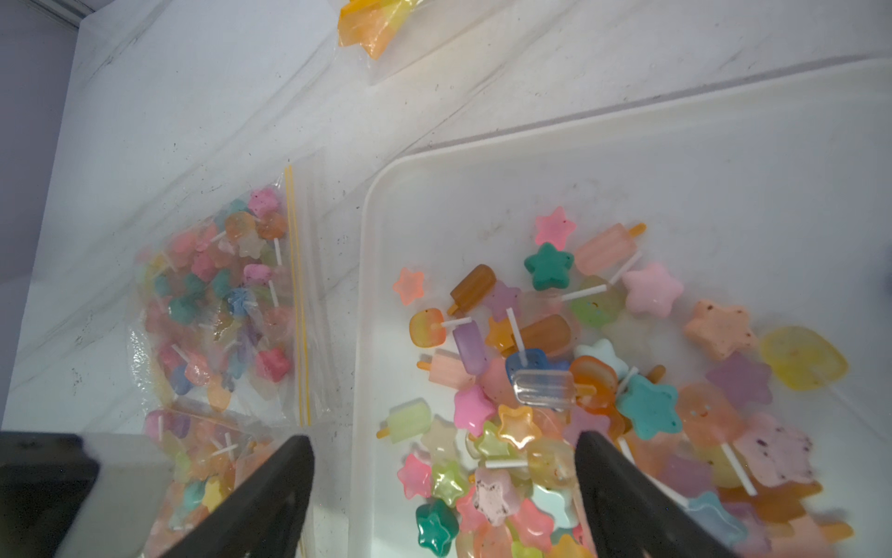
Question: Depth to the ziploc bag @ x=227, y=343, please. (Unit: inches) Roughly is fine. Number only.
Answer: 10

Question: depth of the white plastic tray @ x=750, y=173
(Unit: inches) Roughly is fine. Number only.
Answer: 6

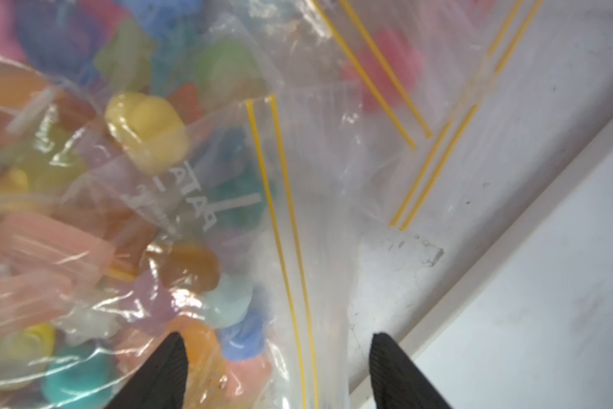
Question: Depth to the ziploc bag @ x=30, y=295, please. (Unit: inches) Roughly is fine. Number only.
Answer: 3

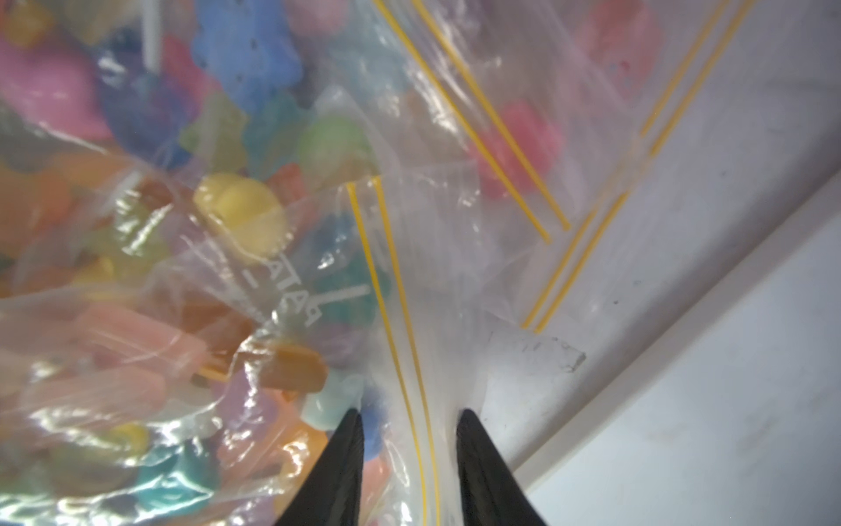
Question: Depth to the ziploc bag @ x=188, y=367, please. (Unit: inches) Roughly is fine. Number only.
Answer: 3

